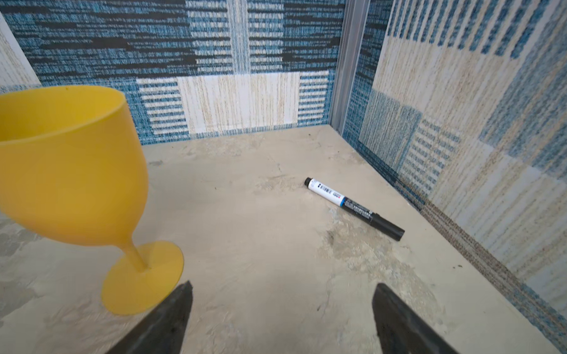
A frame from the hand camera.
The spot at pixel (489, 340) — depth? (Unit: cm) Reply in plain English.
From where the picture was taken, the spot at pixel (489, 340) is about 18.7cm away.
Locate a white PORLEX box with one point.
No white PORLEX box in view, so I can't say.
Where in the image do you see a black-and-white marker, and how far from the camera (in cm)?
(354, 208), 28.6cm
